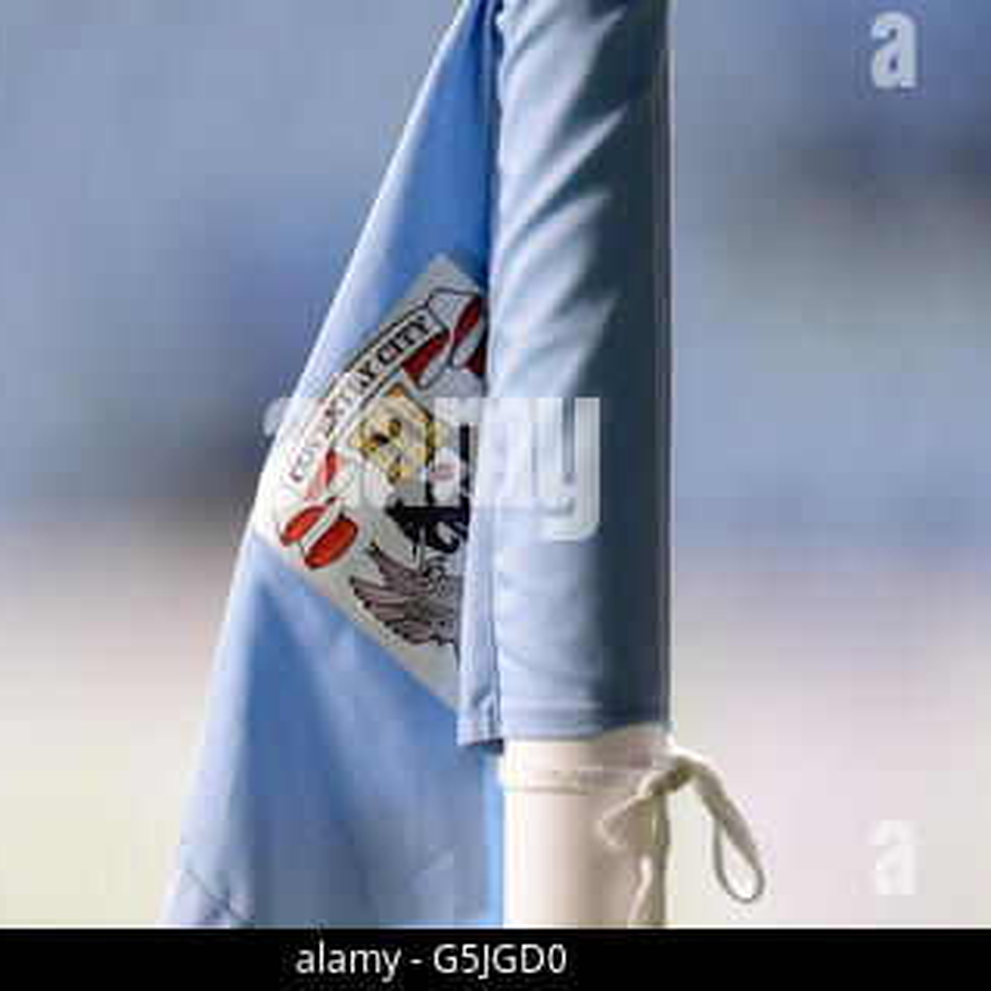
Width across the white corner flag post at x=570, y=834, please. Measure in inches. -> Maybe 2.0in.
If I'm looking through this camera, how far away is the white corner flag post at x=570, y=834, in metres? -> The depth is 0.652m.
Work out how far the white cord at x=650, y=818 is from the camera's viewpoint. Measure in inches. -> I'd say 25.8in.
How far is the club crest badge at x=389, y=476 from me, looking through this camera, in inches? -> About 27.4in from the camera.
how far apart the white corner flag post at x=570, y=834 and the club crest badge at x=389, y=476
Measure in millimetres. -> About 116mm apart.
